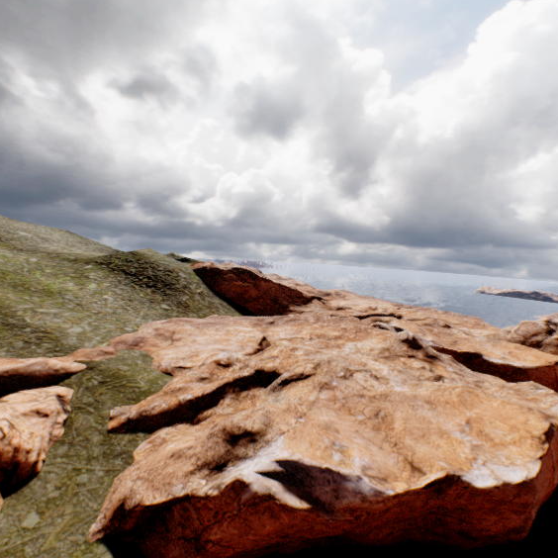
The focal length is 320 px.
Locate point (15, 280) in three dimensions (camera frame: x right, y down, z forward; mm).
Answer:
(-31341, 177, 37663)

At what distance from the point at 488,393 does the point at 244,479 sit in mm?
28302

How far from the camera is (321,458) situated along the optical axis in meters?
17.0

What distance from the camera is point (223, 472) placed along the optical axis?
1671 cm

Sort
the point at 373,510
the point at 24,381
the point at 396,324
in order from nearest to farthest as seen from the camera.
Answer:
the point at 373,510
the point at 24,381
the point at 396,324

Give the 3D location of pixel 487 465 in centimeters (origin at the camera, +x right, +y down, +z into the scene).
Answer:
(1200, 1074, 1874)

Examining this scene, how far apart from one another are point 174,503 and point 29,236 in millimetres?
69984

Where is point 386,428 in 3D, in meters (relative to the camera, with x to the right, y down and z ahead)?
(7.50, 10.47, 22.61)

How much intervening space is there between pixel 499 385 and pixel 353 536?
957 inches

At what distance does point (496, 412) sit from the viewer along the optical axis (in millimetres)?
23224

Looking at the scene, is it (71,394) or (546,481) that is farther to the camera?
(71,394)

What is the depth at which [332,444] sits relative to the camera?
18.3 metres

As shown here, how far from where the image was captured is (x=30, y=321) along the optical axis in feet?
99.5

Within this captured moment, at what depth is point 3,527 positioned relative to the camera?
49.7 ft

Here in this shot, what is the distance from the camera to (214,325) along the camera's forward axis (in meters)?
41.1

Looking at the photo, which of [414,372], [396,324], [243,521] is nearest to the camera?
[243,521]

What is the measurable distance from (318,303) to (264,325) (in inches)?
962

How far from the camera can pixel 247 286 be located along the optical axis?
2446 inches

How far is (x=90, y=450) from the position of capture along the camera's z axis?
20123 mm

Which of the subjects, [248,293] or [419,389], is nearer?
[419,389]

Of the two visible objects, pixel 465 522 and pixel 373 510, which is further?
pixel 465 522

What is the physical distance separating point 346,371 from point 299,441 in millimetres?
12004

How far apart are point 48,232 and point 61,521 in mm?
74495
